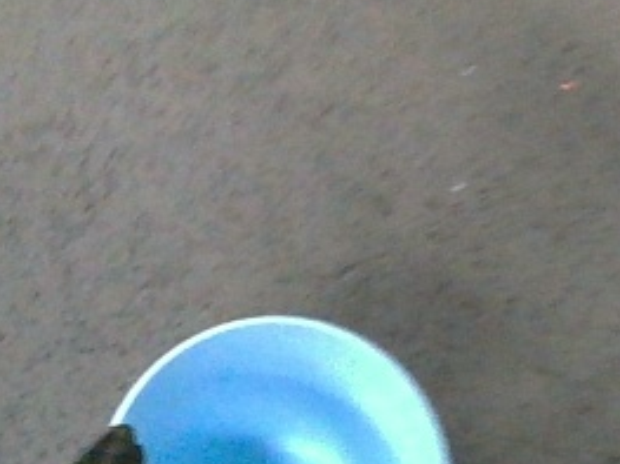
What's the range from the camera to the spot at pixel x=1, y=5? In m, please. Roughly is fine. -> Approximately 0.38 metres.
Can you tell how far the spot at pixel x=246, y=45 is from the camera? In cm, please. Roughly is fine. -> The camera is 37 centimetres from the spot at pixel x=246, y=45.
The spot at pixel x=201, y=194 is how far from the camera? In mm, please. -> Its depth is about 344 millimetres.
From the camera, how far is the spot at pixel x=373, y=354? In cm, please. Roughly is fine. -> About 23 centimetres.
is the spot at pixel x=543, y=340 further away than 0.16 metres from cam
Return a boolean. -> true
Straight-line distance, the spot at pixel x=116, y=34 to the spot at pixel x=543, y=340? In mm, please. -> It comes to 202 millimetres.
